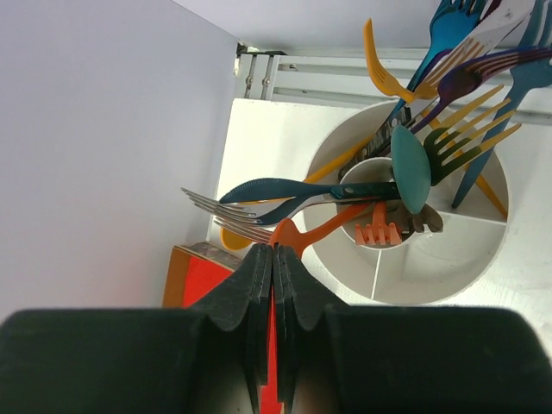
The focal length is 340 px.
From the viewpoint of this photo, pixel (257,28) is 0.417 m away.
Pixel (206,12) has a depth from the camera of 0.400 m.
Of pixel (417,245) and pixel (198,141), the one with the larger depth is pixel (198,141).
Of the two, pixel (37,175) and pixel (527,284), the farther is pixel (37,175).
